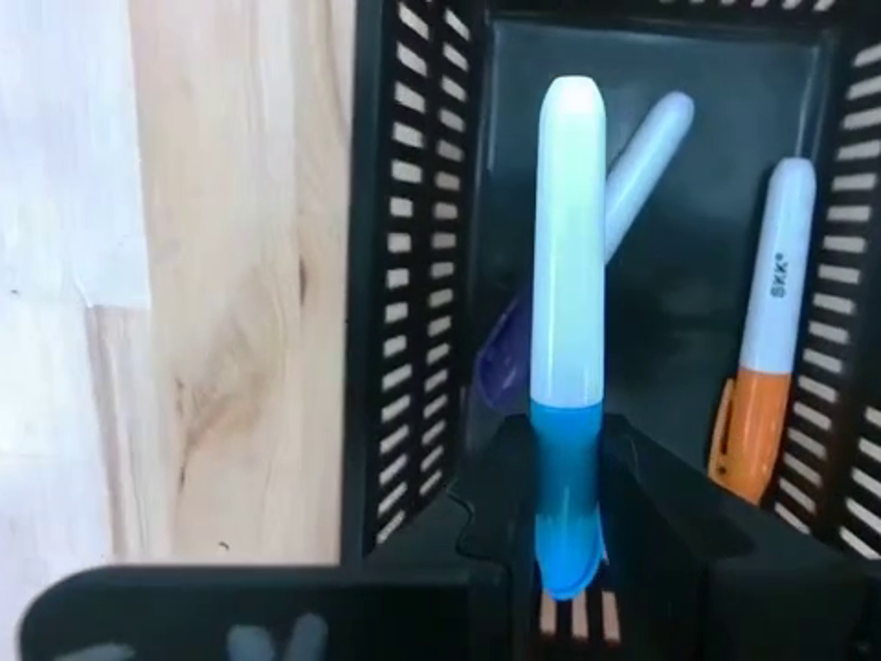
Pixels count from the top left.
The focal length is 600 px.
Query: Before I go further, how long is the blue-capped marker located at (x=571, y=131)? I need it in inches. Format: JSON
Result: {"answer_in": 3.3}
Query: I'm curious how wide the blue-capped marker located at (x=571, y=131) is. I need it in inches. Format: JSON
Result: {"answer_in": 0.4}
